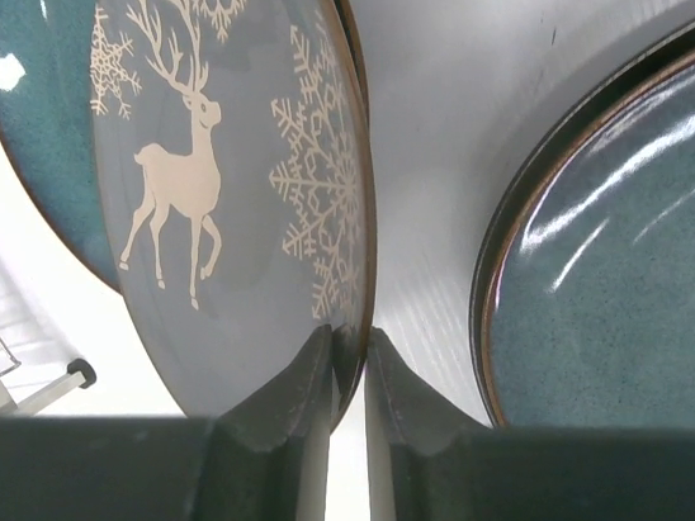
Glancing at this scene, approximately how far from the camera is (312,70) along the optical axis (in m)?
0.128

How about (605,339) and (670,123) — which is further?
(605,339)

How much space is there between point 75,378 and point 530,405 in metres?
0.327

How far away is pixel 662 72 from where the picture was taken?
0.132 m

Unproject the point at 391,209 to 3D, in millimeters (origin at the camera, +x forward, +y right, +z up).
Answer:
(220, 19, 22)

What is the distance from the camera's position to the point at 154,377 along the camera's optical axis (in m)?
0.345

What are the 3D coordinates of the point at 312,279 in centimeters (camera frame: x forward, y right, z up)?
(14.8, -1.0, -0.6)

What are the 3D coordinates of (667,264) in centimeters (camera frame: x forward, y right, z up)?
(16.4, 10.7, -0.1)

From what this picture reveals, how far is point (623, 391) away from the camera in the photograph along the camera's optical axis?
18.5 cm

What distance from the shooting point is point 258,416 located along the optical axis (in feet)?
0.262

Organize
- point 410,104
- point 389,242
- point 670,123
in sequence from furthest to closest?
point 389,242, point 410,104, point 670,123

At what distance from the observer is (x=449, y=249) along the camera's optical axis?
8.48 inches

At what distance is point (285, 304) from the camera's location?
0.521ft

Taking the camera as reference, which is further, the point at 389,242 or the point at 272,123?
the point at 389,242

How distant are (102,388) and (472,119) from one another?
341 mm

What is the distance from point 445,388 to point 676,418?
98 millimetres

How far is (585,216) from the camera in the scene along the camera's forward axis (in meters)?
0.160

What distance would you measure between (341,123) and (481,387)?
0.120 m

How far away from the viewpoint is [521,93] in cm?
18.1

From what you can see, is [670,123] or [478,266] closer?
[670,123]

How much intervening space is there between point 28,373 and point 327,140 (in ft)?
1.354

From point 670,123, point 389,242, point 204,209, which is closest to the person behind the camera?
point 670,123

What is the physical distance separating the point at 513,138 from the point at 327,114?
90 millimetres
